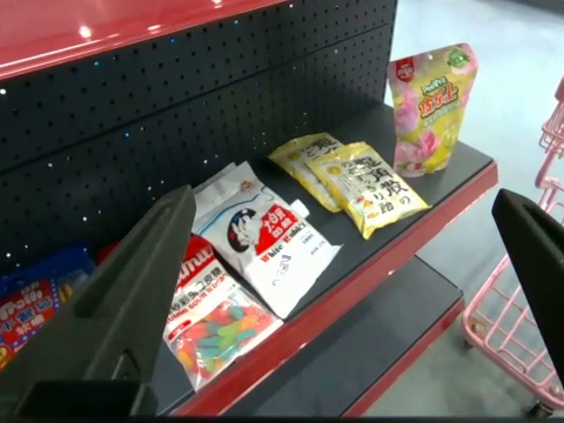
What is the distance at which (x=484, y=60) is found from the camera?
6.948 feet

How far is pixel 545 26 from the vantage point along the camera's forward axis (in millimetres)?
2480

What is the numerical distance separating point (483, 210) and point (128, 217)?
1050 millimetres

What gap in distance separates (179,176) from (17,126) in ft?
0.72

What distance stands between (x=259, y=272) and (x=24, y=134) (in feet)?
1.04

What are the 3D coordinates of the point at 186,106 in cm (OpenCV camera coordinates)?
(-13.7, -15.1, 57.1)

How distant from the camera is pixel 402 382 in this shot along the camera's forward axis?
88.8 centimetres

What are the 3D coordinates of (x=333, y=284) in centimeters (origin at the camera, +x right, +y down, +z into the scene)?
(7.1, 10.3, 52.1)

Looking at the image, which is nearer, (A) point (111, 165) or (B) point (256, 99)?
(A) point (111, 165)

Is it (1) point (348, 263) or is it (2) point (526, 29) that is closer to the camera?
(1) point (348, 263)

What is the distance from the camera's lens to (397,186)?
0.62 metres

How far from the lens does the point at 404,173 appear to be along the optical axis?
25.85 inches

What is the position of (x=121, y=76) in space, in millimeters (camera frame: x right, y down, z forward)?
(-199, -168, 500)

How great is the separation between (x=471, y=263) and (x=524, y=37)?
2113mm

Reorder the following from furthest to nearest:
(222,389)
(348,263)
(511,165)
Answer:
1. (511,165)
2. (348,263)
3. (222,389)

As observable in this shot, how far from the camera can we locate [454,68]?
59.1 centimetres

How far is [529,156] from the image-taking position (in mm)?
1560

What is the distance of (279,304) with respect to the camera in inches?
19.40

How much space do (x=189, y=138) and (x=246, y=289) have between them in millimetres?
258

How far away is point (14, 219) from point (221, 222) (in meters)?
0.25

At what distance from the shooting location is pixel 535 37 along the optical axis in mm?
2368

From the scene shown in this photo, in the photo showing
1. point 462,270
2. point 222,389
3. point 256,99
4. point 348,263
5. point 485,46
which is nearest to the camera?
point 222,389

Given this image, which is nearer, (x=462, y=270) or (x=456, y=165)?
(x=456, y=165)
